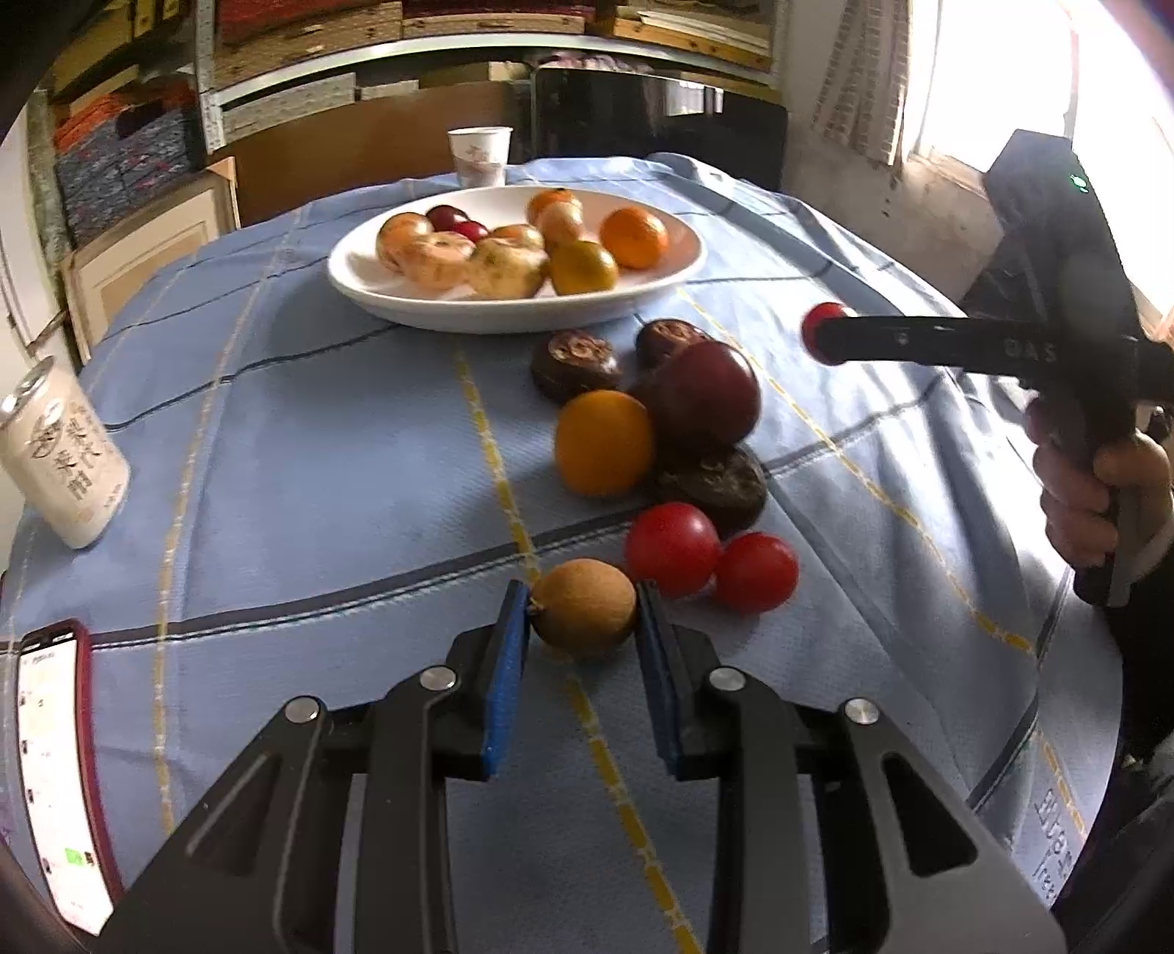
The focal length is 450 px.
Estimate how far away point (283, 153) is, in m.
0.765
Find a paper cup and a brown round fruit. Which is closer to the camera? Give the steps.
Paper cup: at (478, 147), depth: about 39.0 cm
Brown round fruit: at (580, 604), depth: about 10.8 cm
Depths: 10.8 < 39.0
Closer to the camera: brown round fruit
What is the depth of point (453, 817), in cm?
9.5
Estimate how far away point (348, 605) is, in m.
0.136
